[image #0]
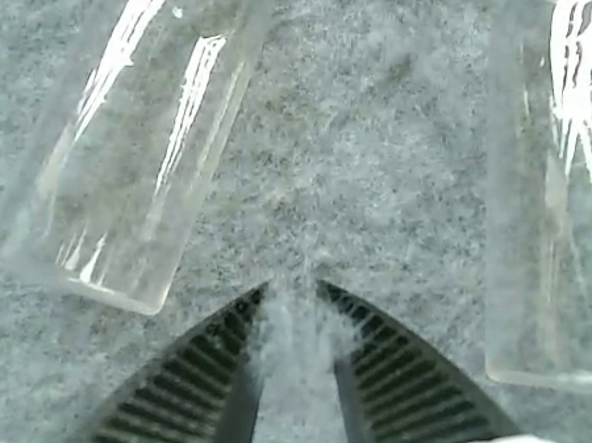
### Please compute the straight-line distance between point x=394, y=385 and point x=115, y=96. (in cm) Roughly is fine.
11

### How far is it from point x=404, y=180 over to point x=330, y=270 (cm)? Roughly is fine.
3

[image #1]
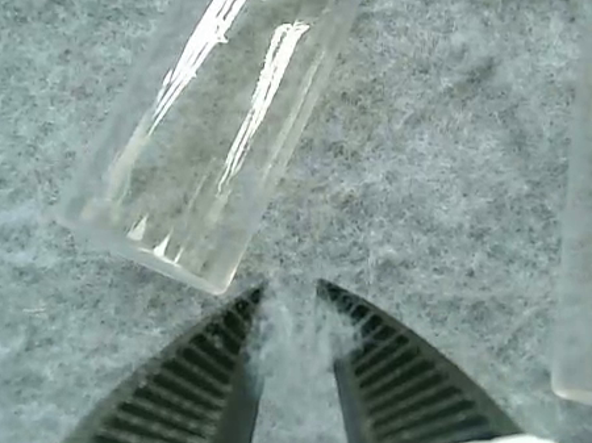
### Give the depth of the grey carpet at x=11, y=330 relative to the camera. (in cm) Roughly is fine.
16

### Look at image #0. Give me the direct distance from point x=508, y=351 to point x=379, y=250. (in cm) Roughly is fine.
4

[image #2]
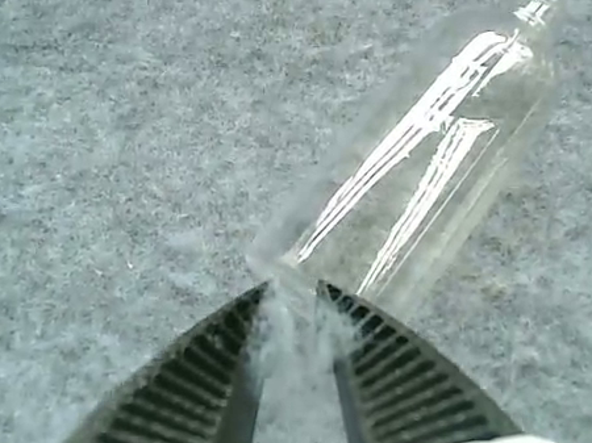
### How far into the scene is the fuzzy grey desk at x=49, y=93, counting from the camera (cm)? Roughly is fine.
20

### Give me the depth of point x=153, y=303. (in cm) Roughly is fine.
17

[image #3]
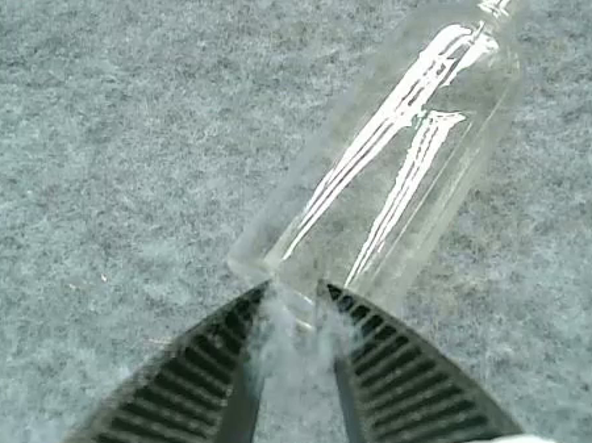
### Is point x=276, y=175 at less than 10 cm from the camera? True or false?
false

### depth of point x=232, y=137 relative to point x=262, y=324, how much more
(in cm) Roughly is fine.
7

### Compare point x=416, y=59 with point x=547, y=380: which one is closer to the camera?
point x=547, y=380

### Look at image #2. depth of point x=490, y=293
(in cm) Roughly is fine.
16

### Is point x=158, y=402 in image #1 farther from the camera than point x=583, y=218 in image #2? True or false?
false

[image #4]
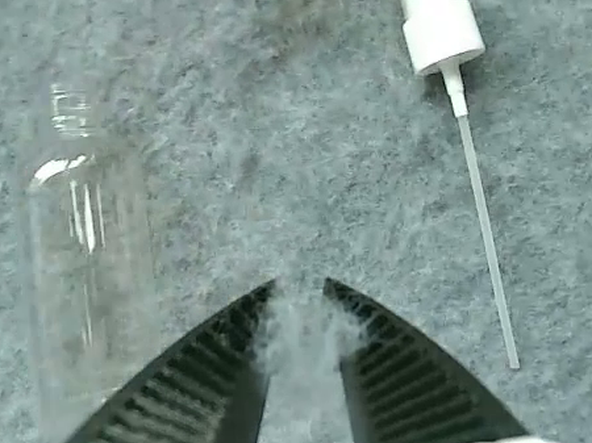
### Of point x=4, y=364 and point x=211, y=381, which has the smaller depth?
point x=211, y=381

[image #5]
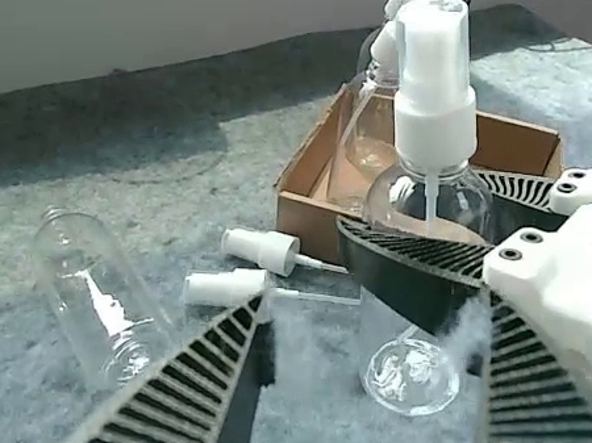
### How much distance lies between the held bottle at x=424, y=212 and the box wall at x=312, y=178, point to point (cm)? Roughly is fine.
22

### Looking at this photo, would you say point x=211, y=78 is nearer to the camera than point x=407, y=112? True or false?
false

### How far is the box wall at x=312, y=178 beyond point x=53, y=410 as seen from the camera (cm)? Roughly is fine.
13

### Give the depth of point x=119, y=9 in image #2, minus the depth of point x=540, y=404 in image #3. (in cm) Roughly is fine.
6

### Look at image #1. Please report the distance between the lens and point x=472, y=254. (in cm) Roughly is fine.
15

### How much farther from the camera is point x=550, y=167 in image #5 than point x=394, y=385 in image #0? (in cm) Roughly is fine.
30

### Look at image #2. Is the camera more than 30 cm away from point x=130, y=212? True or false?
false

